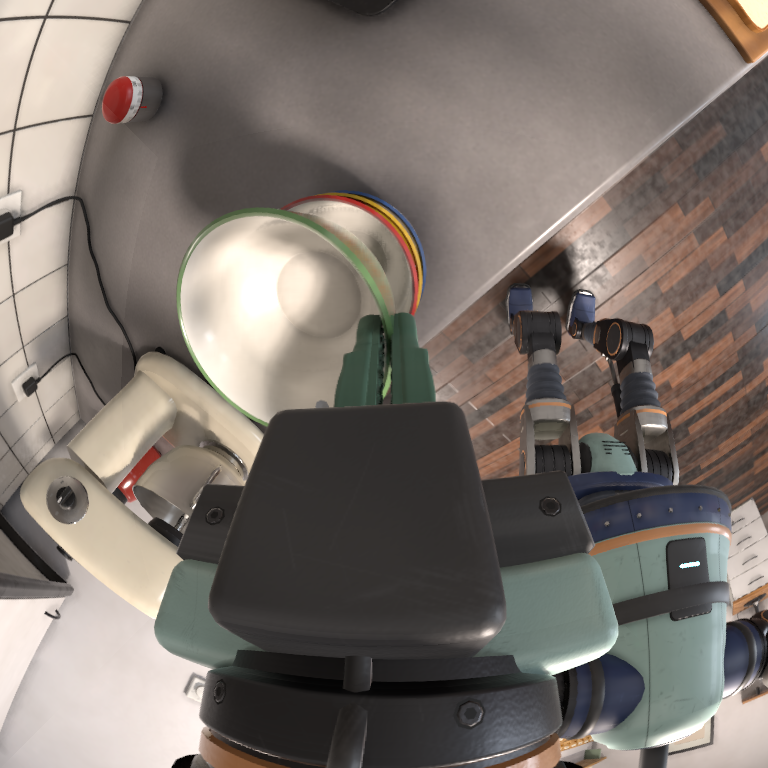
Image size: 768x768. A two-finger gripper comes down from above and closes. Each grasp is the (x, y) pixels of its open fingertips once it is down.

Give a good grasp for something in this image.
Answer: [[127, 130], [139, 68]]

